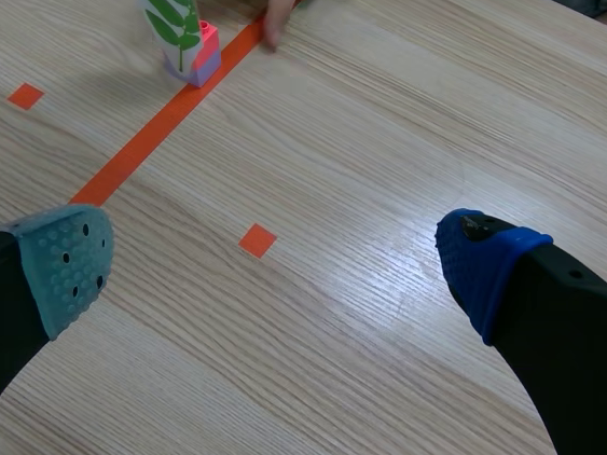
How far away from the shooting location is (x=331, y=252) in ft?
0.999

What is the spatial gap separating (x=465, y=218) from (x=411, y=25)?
370 millimetres

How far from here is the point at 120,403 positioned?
0.254 metres

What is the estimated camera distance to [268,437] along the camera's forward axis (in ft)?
0.835

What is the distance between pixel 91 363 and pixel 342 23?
353 millimetres

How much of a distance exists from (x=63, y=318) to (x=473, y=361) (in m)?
0.261

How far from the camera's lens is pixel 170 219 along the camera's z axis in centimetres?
30.2

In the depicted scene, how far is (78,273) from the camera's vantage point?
0.329 feet

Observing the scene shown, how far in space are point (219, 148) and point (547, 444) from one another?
11.99 inches

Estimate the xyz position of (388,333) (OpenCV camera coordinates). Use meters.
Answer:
(0.057, 0.071, 0.285)

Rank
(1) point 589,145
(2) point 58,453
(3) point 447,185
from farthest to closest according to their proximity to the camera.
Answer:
(1) point 589,145, (3) point 447,185, (2) point 58,453

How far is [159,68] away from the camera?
35.3 centimetres

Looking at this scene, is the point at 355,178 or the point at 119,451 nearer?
the point at 119,451

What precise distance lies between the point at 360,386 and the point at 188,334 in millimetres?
115

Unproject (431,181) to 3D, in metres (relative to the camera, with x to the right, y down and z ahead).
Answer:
(0.103, -0.037, 0.336)

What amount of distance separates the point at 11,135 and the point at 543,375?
367 millimetres

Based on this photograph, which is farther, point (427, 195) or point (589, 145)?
point (589, 145)

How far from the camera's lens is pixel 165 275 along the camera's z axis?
0.286 m

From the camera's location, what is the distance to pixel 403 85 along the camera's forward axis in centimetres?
37.3

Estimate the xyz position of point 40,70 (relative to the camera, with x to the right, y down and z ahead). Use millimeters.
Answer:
(-215, -128, 341)

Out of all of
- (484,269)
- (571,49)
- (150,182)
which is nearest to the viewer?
(484,269)

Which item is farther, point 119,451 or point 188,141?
point 188,141

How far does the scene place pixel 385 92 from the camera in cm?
36.8
